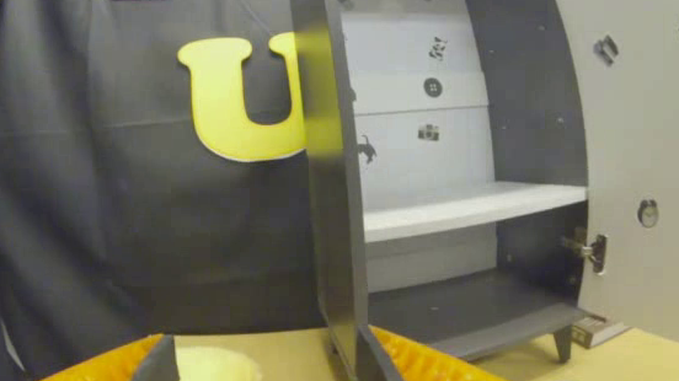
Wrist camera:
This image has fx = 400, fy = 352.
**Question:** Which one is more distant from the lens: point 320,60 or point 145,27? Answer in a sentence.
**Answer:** Point 145,27 sits farther back.

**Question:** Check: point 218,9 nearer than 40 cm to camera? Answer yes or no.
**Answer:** no

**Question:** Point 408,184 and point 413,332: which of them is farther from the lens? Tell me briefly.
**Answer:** Point 408,184, I'd say.

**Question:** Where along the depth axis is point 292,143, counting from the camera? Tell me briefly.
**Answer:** Maybe 80.4 cm.

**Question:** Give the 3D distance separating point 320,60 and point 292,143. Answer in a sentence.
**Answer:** My estimate is 34.5 cm.

